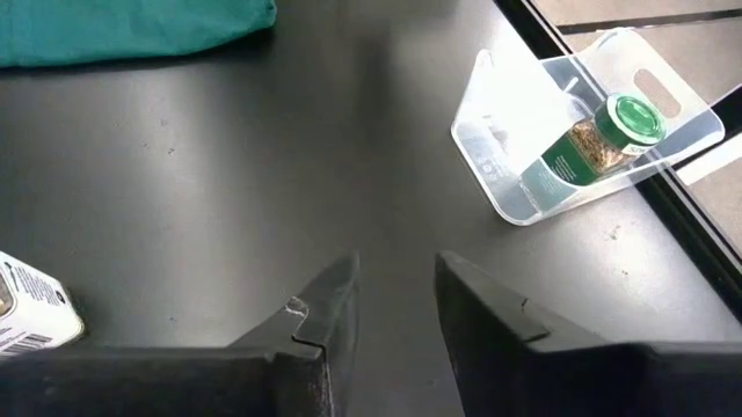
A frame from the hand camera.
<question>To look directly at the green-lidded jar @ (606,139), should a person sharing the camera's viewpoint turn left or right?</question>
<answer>right</answer>
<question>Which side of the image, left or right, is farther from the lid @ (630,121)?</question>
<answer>left</answer>
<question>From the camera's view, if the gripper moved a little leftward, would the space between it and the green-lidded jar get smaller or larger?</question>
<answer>larger</answer>
